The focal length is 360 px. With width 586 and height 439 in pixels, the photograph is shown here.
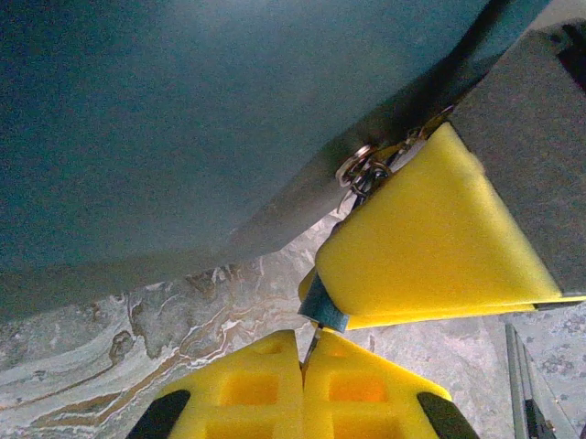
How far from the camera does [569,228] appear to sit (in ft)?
0.19

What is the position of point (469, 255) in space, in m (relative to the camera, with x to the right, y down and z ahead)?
(0.031, 0.006, 0.064)

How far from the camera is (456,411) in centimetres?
5.9

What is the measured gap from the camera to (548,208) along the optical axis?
2.37 inches

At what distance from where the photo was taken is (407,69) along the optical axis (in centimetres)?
7.0

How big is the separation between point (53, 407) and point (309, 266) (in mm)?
147

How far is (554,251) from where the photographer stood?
6.0 centimetres

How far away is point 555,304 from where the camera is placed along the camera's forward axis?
6.4 cm

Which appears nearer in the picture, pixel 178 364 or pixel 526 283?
pixel 526 283

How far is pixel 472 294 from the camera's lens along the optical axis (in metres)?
0.06

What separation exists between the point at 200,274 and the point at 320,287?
79mm

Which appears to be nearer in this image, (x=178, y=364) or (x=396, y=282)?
(x=396, y=282)

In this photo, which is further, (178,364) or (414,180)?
(178,364)

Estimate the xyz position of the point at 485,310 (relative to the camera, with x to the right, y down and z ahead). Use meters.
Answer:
(0.035, 0.017, 0.067)

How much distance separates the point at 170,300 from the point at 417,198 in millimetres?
100

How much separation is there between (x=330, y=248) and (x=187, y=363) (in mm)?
77

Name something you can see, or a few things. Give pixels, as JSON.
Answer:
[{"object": "bright metal key ring", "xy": [362, 170]}]

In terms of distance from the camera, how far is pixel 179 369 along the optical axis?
12.2 cm
